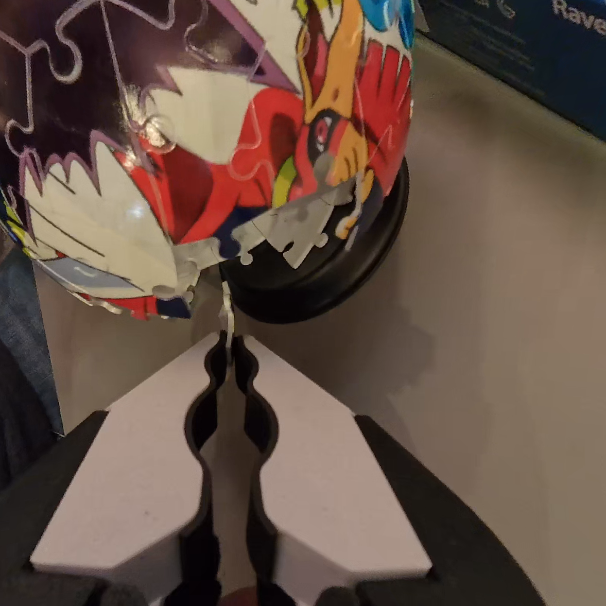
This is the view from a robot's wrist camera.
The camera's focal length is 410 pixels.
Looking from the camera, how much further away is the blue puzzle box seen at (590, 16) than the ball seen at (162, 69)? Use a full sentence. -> Taking the ball seen at (162, 69) as the reference, the blue puzzle box seen at (590, 16) is farther away by 1.4 inches.
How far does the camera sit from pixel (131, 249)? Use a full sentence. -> The distance between the lens and pixel (131, 249) is 3.5 inches.
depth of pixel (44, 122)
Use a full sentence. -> Measured from the camera, pixel (44, 122) is 3.1 inches away.
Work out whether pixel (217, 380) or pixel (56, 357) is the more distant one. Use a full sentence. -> Of the two, pixel (217, 380) and pixel (56, 357), the farther is pixel (56, 357).
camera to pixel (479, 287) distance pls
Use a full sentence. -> The photo places pixel (479, 287) at a depth of 5.8 inches.
